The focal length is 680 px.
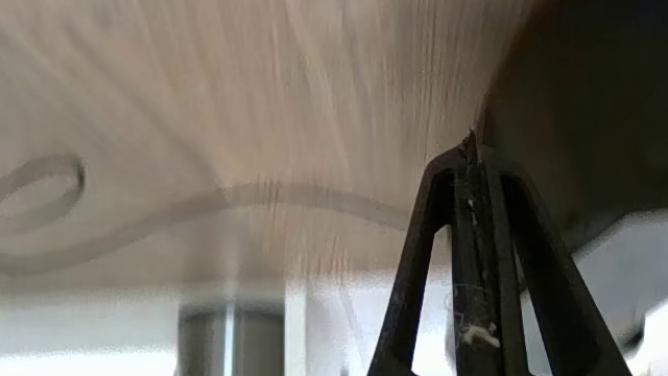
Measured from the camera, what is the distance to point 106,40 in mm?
592

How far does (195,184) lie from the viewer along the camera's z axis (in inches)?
33.68

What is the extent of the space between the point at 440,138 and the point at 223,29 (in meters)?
0.28

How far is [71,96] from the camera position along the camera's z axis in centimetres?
67.2

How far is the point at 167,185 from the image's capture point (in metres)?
0.85

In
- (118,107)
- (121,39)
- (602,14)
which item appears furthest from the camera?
(118,107)

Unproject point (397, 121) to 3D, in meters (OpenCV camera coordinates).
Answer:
(0.069, -0.070, 0.722)

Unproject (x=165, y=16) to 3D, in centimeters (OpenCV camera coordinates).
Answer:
(-13.3, -13.7, 56.2)

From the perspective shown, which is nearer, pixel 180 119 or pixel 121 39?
pixel 121 39

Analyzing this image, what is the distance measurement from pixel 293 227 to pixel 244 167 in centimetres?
19.1

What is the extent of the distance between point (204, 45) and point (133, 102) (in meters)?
0.12

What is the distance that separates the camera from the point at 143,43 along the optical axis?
23.38 inches

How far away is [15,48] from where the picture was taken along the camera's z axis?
23.75 inches

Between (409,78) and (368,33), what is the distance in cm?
8.1

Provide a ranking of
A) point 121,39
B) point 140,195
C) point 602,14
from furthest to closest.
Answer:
point 140,195
point 121,39
point 602,14

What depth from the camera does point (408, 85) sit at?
2.148 ft

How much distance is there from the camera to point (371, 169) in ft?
2.71

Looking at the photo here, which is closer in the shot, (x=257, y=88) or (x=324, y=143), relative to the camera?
(x=257, y=88)

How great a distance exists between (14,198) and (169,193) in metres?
0.19

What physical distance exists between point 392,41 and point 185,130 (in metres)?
0.26

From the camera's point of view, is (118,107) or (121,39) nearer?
(121,39)

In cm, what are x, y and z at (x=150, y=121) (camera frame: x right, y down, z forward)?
(-18.3, -6.6, 71.1)

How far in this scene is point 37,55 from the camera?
24.23 inches
